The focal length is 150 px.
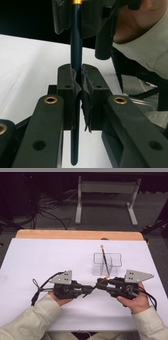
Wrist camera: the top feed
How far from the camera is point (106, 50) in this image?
0.724 feet

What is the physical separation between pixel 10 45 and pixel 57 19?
0.358 metres

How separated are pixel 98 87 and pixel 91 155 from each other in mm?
145

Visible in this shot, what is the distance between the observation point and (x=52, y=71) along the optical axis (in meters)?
0.340

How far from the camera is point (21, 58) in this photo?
35.9 centimetres

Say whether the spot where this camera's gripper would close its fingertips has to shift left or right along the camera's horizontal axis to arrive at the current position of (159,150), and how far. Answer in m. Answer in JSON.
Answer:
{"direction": "right", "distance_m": 0.033}

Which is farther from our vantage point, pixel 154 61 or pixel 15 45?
pixel 15 45

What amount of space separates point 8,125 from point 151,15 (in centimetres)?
22.8

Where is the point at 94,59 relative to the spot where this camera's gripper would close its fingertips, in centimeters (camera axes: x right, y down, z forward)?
(3.5, -6.5, 32.7)

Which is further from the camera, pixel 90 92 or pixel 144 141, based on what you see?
pixel 90 92

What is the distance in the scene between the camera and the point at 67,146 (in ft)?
0.660

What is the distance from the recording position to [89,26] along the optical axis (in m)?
0.101

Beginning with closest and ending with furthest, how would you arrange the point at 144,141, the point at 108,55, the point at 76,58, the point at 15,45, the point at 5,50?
the point at 144,141 → the point at 76,58 → the point at 108,55 → the point at 5,50 → the point at 15,45

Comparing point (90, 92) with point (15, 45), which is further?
point (15, 45)

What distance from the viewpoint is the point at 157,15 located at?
0.219 meters

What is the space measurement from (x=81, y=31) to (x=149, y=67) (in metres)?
0.246

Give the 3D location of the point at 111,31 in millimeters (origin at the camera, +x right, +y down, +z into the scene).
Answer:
(35, -68, 200)

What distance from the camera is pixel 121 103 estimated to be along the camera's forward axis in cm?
7.7

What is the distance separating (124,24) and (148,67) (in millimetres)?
115

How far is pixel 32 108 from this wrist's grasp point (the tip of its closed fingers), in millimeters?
159

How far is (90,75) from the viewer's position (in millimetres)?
98

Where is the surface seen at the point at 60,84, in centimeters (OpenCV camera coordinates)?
(-1.3, 0.0, 8.5)

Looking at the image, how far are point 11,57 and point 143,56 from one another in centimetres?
29.1

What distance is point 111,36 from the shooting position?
0.205 metres

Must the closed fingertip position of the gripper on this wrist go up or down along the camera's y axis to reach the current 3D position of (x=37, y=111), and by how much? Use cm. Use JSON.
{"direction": "down", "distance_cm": 1.7}

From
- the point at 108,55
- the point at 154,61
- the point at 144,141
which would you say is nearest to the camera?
the point at 144,141

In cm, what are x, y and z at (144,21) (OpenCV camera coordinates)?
(8.5, -8.8, 22.7)
